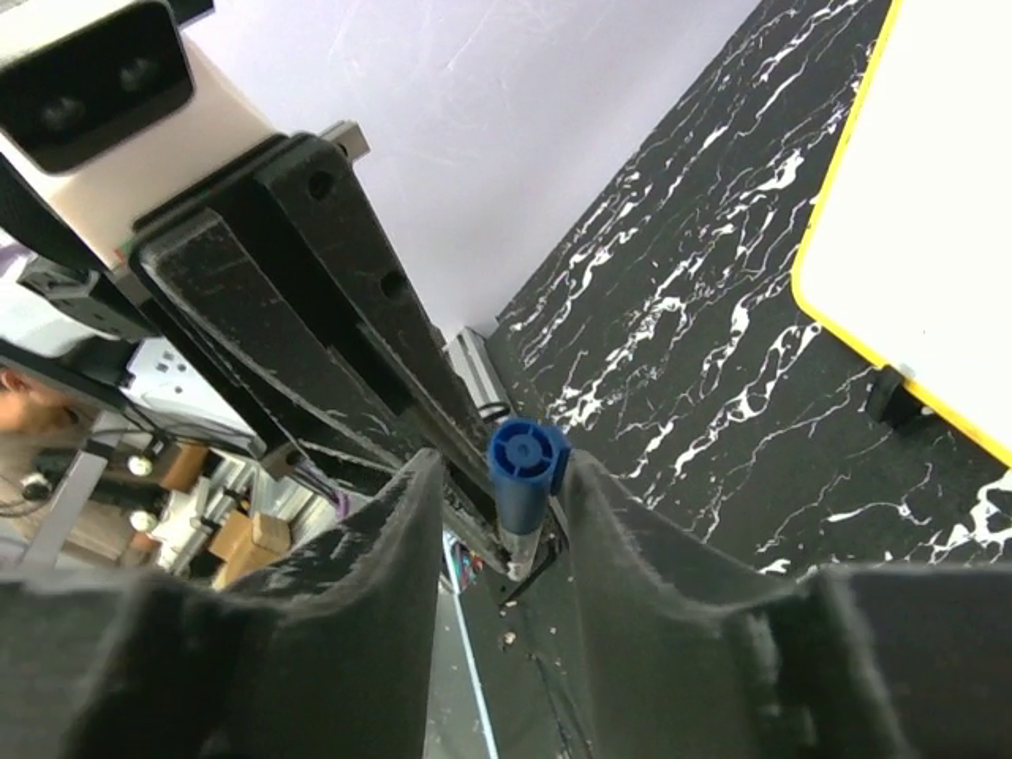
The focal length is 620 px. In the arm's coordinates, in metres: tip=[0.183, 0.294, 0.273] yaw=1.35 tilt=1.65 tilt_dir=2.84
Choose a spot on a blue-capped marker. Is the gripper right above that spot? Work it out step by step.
Blue-capped marker: pixel (528, 451)
Spot straight below the gripper: (928, 723)
Error right in the picture ≈ 0.020 m (measured parallel to the ground, though from here the point appears left of the landing spot)
Error up in the picture ≈ -0.014 m (measured parallel to the ground, though from here the point appears above the landing spot)
Picture right, in the arm's axes = (cos(yaw), sin(yaw)) = (cos(1.35), sin(1.35)) = (0.219, 0.976)
Picture up, in the arm's axes = (-sin(yaw), cos(yaw)) = (-0.976, 0.219)
Move = error right × picture right + error up × picture up = 0.020 × (0.219, 0.976) + (-0.014) × (-0.976, 0.219) = (0.018, 0.016) m
Target = tip + move = (0.183, 0.294) + (0.018, 0.016) = (0.201, 0.310) m
Length of the move = √(0.018² + 0.016²) = 0.024 m
Lined up (within 0.02 m)? 0.024 ≥ 0.02, so no
